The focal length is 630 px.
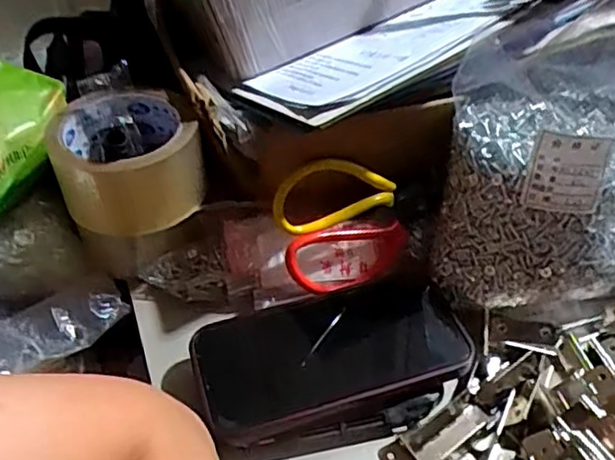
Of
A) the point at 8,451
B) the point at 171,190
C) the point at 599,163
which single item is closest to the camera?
the point at 8,451

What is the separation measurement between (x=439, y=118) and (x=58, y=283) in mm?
288

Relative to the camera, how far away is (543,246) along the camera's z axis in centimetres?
38.2

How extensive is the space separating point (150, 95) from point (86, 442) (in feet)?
0.782

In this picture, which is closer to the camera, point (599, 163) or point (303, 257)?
point (599, 163)

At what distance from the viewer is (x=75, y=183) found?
0.382m

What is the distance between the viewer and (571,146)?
1.138ft

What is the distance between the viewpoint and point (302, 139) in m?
0.398

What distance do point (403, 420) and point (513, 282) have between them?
114 mm

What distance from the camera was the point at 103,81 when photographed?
402 mm

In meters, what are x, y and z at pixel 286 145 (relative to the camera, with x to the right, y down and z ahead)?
(-0.013, -0.055, 0.404)

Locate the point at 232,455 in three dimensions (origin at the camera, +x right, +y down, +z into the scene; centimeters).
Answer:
(-4.2, 12.5, 34.6)

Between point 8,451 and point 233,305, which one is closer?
point 8,451

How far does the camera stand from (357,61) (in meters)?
0.413

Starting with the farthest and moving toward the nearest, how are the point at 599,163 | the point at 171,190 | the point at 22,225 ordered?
1. the point at 22,225
2. the point at 171,190
3. the point at 599,163

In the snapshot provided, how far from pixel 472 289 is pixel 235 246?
16.1 centimetres

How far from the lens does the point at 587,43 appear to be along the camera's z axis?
1.369ft

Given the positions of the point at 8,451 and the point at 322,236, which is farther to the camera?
the point at 322,236

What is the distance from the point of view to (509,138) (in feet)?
1.229

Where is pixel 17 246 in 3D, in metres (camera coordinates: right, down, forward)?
(-0.198, 0.011, 0.429)

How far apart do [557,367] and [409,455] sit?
111 mm

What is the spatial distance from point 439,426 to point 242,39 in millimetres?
274

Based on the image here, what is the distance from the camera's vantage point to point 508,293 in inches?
16.01
